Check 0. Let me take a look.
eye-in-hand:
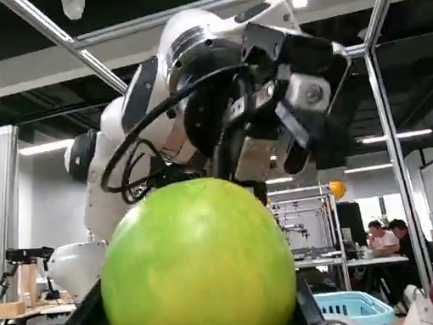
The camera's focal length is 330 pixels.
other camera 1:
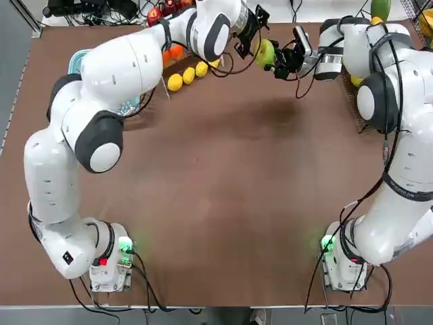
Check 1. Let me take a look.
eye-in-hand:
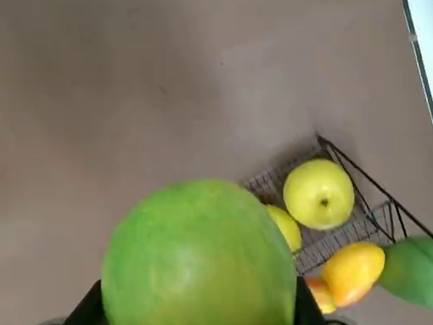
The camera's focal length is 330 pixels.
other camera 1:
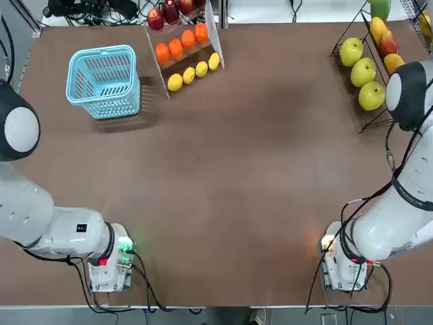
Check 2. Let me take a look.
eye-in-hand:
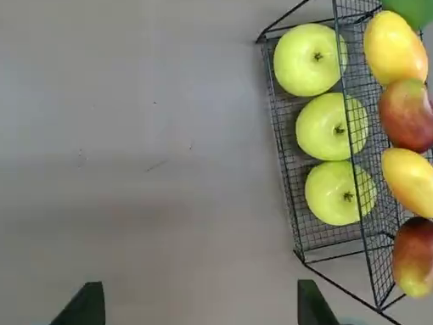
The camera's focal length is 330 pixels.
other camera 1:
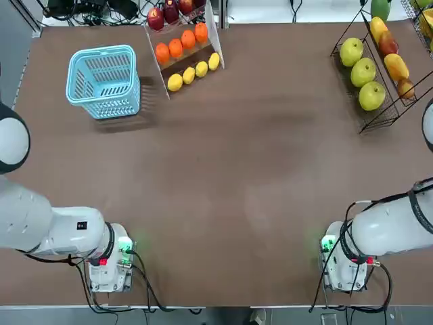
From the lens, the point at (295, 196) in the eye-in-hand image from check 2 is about 609 millimetres away.
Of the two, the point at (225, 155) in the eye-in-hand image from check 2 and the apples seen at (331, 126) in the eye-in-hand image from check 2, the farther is the point at (225, 155) in the eye-in-hand image from check 2.
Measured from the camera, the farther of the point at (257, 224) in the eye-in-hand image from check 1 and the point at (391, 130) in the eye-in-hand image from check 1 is the point at (391, 130) in the eye-in-hand image from check 1.
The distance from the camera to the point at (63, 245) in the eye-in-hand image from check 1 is 629 millimetres.
